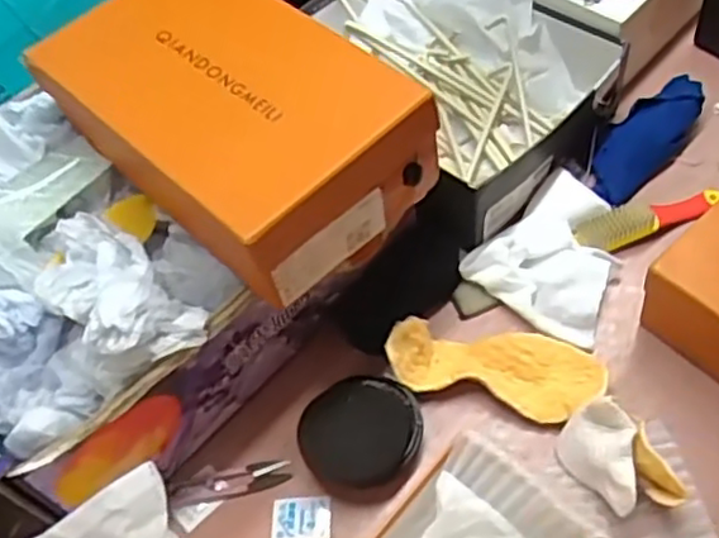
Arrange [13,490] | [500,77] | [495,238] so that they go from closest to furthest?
[13,490] < [495,238] < [500,77]

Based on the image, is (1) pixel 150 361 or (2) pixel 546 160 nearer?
(1) pixel 150 361

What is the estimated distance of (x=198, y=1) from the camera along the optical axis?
653 millimetres

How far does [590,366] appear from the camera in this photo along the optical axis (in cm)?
65.3

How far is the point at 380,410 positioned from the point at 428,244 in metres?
0.173

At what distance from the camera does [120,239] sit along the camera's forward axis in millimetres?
602

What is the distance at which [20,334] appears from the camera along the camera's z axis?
619mm

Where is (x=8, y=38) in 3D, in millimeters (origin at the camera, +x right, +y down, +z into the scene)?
(-294, -196, 719)

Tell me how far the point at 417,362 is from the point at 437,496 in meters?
0.142

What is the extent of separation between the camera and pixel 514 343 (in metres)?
0.670

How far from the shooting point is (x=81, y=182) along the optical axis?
692 millimetres

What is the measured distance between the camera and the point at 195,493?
66.0 cm

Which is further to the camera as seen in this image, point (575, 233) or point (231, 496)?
point (575, 233)

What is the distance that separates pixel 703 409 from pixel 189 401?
1.365 feet

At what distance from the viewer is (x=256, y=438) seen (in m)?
0.681

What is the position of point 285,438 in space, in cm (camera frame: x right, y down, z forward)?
(-6.0, 14.2, 67.5)

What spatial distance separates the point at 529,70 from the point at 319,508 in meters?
0.489

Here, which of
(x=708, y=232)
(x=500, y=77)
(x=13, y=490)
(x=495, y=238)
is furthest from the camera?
(x=500, y=77)

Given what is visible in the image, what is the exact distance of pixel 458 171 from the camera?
2.691 ft

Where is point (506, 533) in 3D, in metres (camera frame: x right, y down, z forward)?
(0.104, 0.186, 0.545)

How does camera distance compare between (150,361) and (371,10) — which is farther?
(371,10)

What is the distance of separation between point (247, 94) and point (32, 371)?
0.262 metres

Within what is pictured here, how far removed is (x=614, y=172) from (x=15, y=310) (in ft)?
1.795
